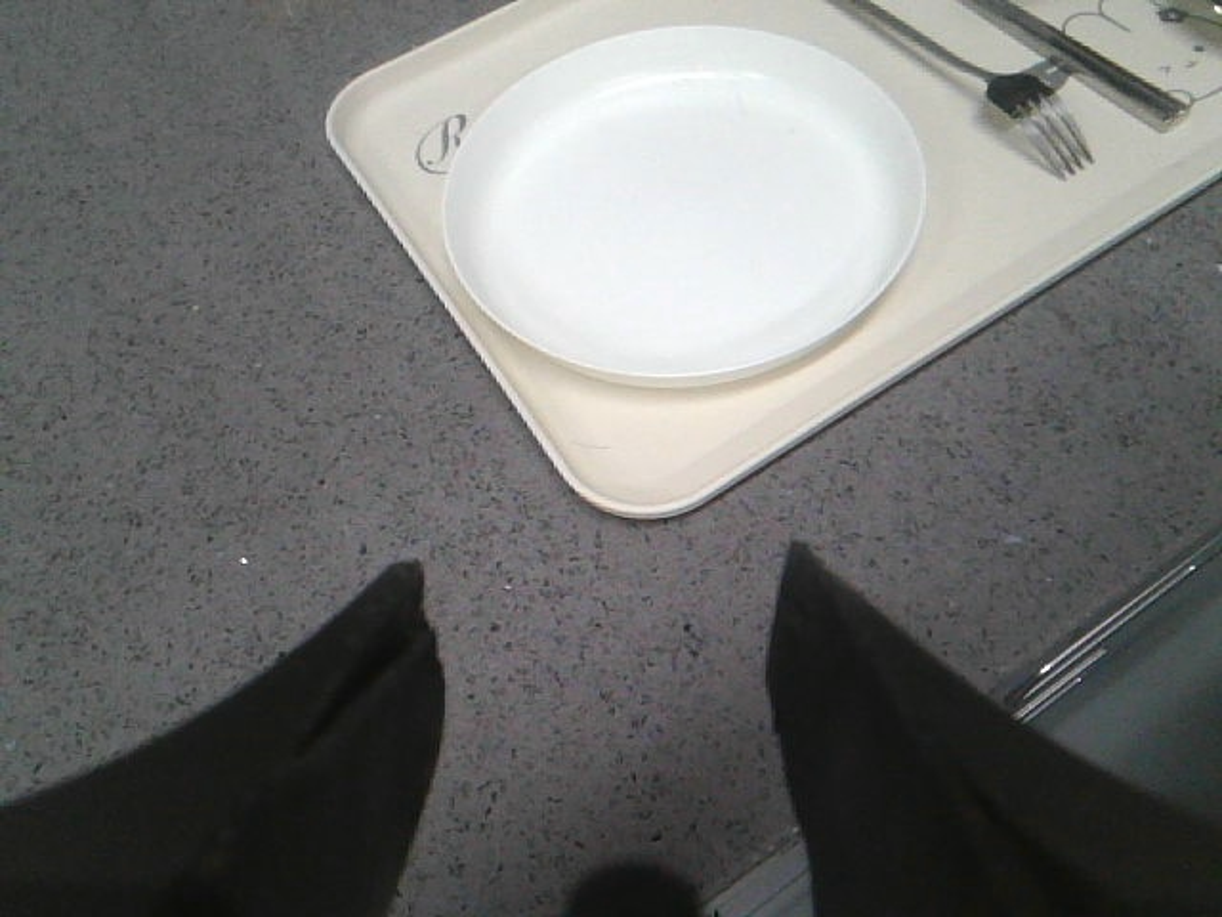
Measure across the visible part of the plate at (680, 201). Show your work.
Actual size ≈ 18.2 cm
Opposite edges: (443, 206), (923, 206)
Apparent size = 923 - 443 = 480 px
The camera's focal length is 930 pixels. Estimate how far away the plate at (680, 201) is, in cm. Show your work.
Distance = focal length × actual size / apparent size = 930 × 18.2 / 480 = 35.3 cm
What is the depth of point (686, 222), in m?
0.371
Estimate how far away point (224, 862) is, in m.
0.063
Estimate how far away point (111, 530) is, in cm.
32.9
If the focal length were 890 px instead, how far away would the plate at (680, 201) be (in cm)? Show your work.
Distance = focal length × actual size / apparent size = 890 × 18.2 / 480 = 33.7 cm
